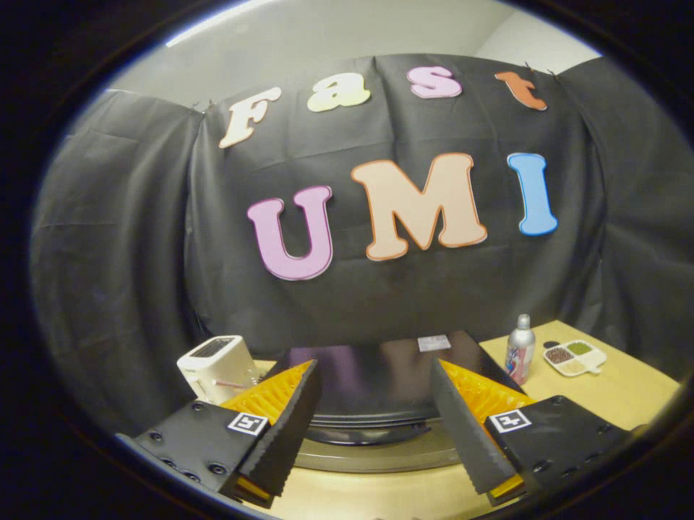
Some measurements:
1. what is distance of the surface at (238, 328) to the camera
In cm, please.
82.1 centimetres.
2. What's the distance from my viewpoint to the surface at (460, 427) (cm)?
6.5 centimetres.
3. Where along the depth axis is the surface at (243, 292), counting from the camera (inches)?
31.6 inches.
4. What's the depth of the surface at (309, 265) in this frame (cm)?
74.6 centimetres.
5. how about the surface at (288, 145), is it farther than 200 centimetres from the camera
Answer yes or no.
No.
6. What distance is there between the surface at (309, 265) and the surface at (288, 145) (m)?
0.493 metres.
